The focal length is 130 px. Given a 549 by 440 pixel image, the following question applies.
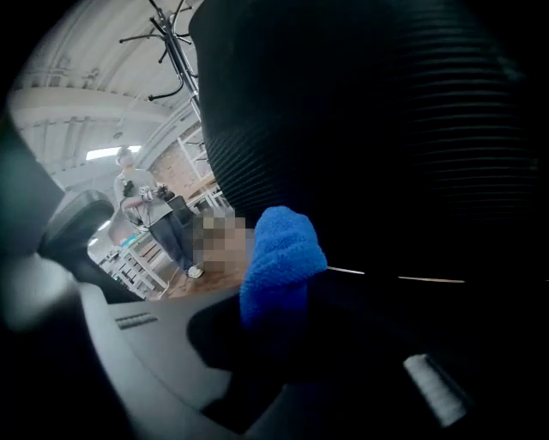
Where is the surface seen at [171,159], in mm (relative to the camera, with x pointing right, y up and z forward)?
(-2680, 1527, 2650)

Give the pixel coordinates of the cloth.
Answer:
(279, 263)

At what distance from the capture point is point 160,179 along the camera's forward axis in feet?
9.420

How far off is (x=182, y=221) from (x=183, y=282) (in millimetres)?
1096

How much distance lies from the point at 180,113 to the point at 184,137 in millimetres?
647

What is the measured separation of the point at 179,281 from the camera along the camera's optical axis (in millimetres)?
1367

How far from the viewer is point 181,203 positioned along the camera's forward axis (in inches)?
78.96

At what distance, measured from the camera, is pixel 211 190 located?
2.655m

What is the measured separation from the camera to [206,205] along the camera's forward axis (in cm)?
258.4

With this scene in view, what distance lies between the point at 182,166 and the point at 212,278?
302.1cm

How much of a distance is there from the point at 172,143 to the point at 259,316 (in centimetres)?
400.4

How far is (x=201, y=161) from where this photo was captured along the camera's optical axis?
2.481m

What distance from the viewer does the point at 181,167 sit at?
2.743 m

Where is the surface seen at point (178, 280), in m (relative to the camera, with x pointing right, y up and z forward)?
(-1.291, -0.821, 1.395)

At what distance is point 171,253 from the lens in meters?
1.121
